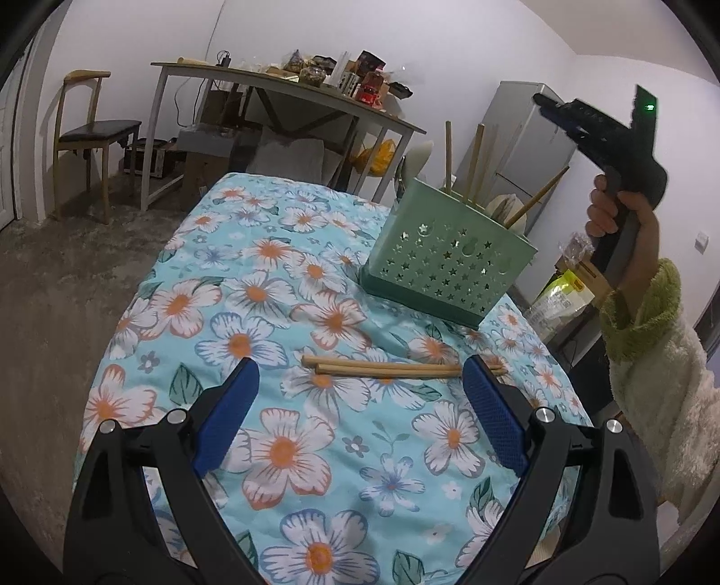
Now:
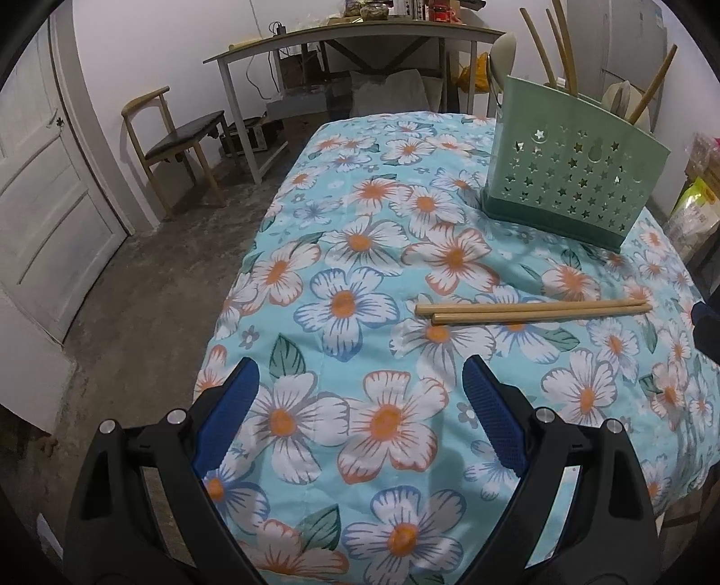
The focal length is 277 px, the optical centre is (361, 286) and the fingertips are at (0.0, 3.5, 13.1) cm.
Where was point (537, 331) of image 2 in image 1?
[404, 385]
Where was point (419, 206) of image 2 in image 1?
[309, 272]
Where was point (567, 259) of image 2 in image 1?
[430, 332]
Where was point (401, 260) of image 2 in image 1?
[289, 316]
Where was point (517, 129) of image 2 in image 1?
[407, 222]
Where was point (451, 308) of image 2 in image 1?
[332, 361]
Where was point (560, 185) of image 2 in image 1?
[432, 272]
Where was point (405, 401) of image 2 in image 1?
[297, 435]
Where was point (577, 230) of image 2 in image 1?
[440, 309]
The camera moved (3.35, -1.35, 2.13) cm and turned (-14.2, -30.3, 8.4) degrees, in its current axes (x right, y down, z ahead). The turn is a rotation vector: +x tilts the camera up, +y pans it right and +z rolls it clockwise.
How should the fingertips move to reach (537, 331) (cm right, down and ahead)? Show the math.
Same point in image 1: (404, 385)
Lens distortion: too large to triangulate
Depth ≈ 16.2 cm
Right of the camera ≈ 12.2 cm
Down from the camera ≈ 3.1 cm
Offset = (right, down, depth) - fingertips = (12.2, 3.1, 16.2) - (0.0, 3.5, 13.1) = (12.2, -0.4, 3.1) cm
Is that point where the fingertips would close? no
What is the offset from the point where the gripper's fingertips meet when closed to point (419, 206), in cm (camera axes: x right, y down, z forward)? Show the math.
Same point in image 1: (309, 272)
Lens distortion: too large to triangulate
Depth ≈ 22.8 cm
Right of the camera ≈ 4.9 cm
Down from the camera ≈ -6.9 cm
Offset = (right, down, depth) - fingertips = (4.9, -6.9, 22.8) - (0.0, 3.5, 13.1) = (4.9, -10.4, 9.7) cm
Is that point where the fingertips would close? no
